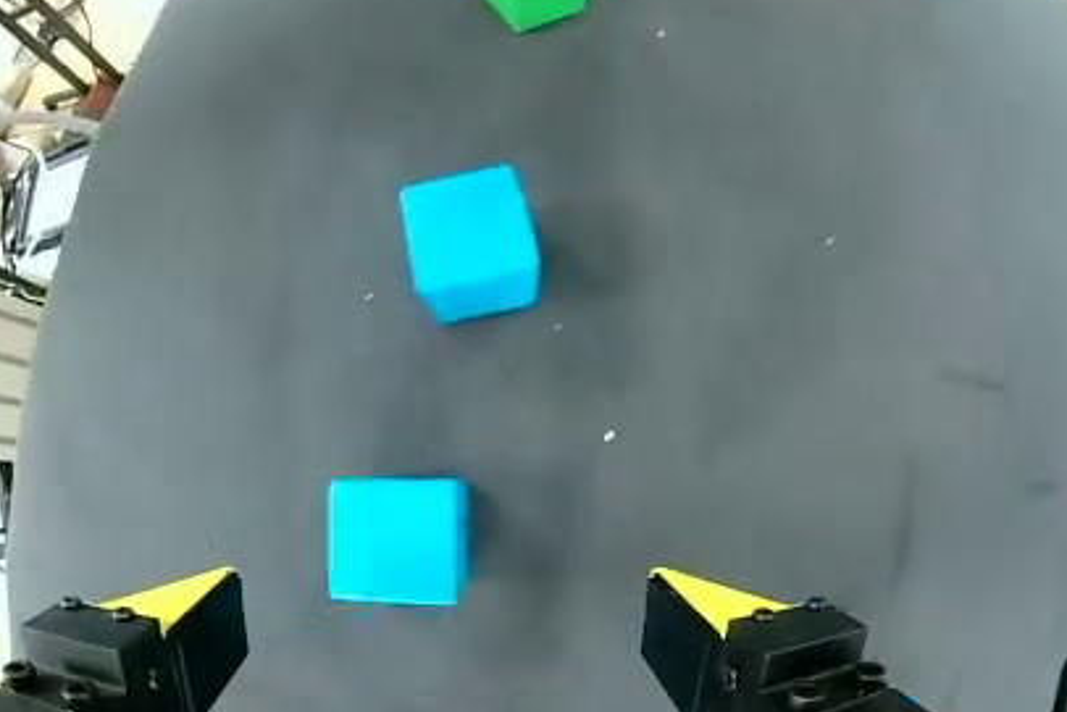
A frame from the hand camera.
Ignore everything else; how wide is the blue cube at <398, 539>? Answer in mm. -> 33 millimeters
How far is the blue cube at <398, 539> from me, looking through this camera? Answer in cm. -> 12.2 centimeters
